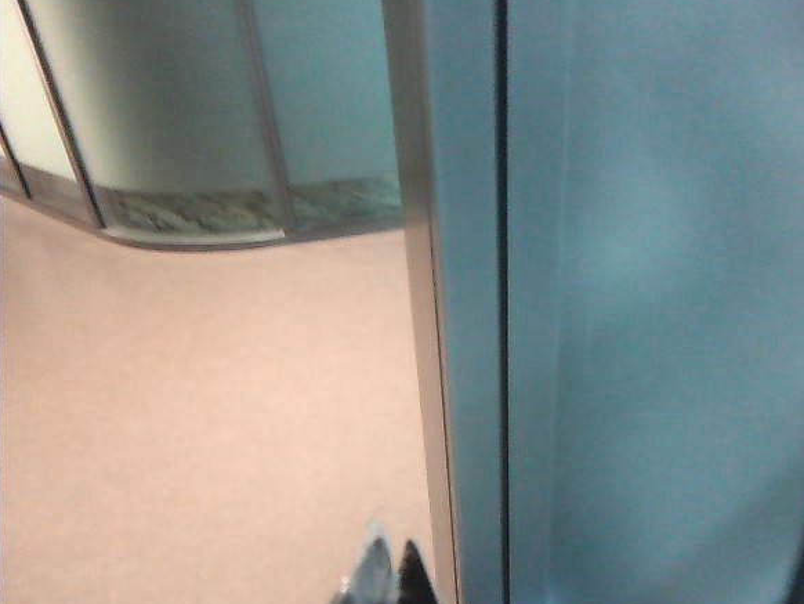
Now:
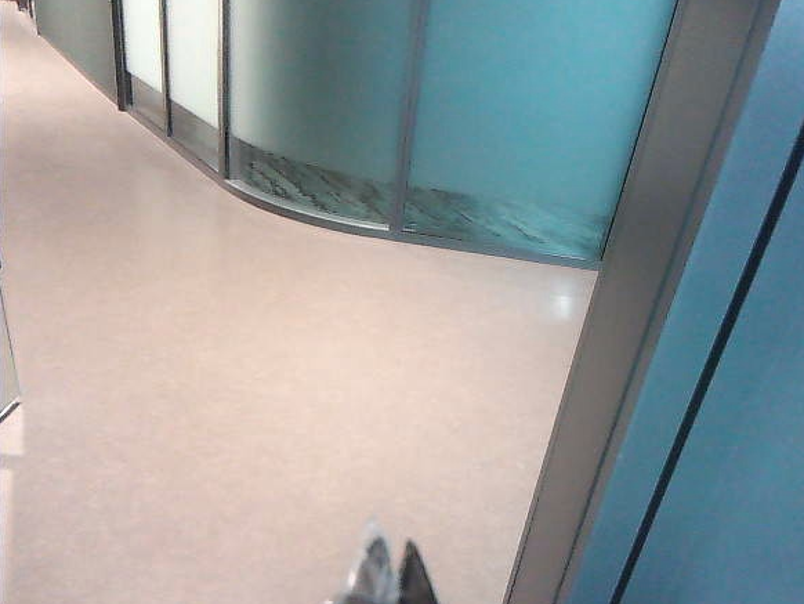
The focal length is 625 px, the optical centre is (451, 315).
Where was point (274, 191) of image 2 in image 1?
[156, 226]
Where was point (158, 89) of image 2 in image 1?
[1, 154]
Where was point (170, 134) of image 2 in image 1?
[30, 197]
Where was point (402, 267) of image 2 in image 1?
[309, 269]
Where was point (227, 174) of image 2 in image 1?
[101, 224]
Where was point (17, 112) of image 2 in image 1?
out of view
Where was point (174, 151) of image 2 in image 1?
[40, 213]
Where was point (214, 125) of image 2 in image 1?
[72, 178]
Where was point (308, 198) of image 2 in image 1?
[194, 223]
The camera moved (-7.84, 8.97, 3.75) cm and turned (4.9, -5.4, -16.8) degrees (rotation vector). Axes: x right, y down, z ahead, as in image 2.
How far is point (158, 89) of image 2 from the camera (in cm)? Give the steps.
Same point in image 1: (1, 154)
Lens distortion: small
Corrected for the turn = (1, 154) rotated by (-4.9, 5.4, 16.8) degrees = (146, 112)
Disparity in y = 112 − 89 = 23 px
Pixels from centre = 112 − 315 = -203 px
Depth = (focal length × move down − pixels from centre × move ahead) / disparity = (625 × 8.97 − (-203) × 3.75) / 23 = (5606.25 − (-761.25)) / 23 = 6367.5 / 23 = 276.8 cm
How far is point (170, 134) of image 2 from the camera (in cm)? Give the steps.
Same point in image 1: (30, 197)
Lens distortion: small
Corrected for the turn = (30, 197) rotated by (-4.9, 5.4, 16.8) degrees = (157, 156)
Disparity in y = 156 − 134 = 22 px
Pixels from centre = 156 − 315 = -159 px
Depth = (focal length × move down − pixels from centre × move ahead) / disparity = (625 × 8.97 − (-159) × 3.75) / 22 = (5606.25 − (-596.25)) / 22 = 6202.5 / 22 = 281.9 cm
